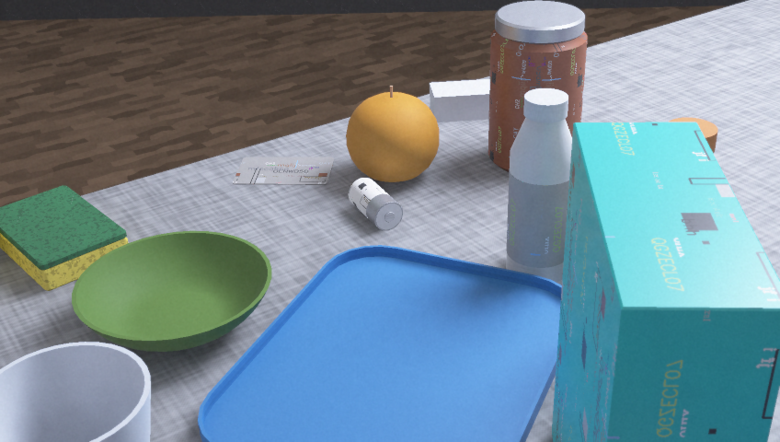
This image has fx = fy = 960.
Given the jar at 531,63 and the bottle at 539,186, the farther one from the lens is the jar.
The breadth of the battery at 375,203 is about 2.5 centimeters.
